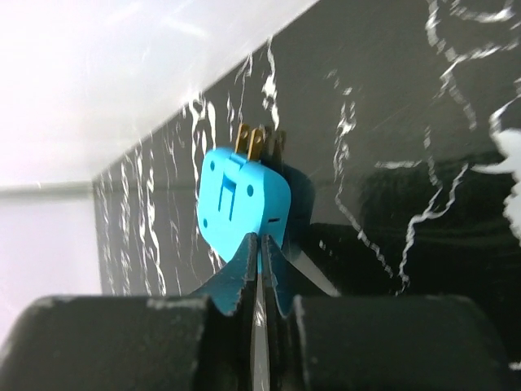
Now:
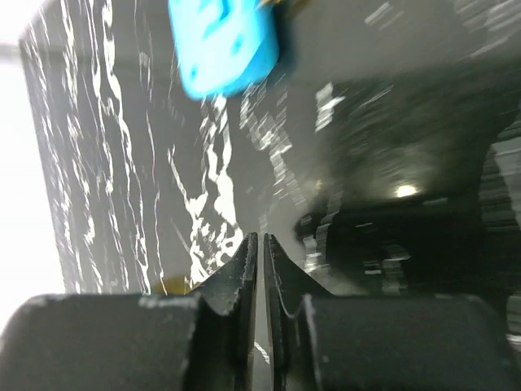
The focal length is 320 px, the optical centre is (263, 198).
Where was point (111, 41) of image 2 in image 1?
[152, 203]
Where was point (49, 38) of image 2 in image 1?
[112, 187]
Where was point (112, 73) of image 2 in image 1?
[152, 227]
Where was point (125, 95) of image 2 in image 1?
[161, 247]
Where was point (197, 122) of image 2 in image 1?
hidden
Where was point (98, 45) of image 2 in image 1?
[143, 203]
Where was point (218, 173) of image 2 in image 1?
hidden
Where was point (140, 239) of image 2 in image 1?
hidden
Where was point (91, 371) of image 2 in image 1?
on the gripper
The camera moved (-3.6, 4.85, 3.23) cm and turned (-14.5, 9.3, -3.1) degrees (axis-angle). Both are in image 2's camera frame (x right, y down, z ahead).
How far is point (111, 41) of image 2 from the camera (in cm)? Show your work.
Match in image 1: (152, 203)
Lens distortion: small
Without the rotation = (152, 203) rotated by (14.5, -9.3, 3.1) degrees = (87, 109)
Parallax in y = 109 − 41 = 68 px
Pixels from centre = 109 − 198 = -89 px
Depth = (focal length × move down − pixels from centre × move ahead) ÷ parallax = (320 × 4.85 − (-89) × 3.23) ÷ 68 = (1552 − (-287.47)) ÷ 68 = 1839.47 ÷ 68 = 27.1 cm
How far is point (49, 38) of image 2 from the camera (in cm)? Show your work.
Match in image 1: (112, 187)
Lens distortion: small
Without the rotation = (112, 187) rotated by (14.5, -9.3, 3.1) degrees = (36, 87)
Parallax in y = 87 − 38 = 49 px
Pixels from centre = 87 − 198 = -111 px
Depth = (focal length × move down − pixels from centre × move ahead) ÷ parallax = (320 × 4.85 − (-111) × 3.23) ÷ 49 = (1552 − (-358.53)) ÷ 49 = 1910.53 ÷ 49 = 39.0 cm
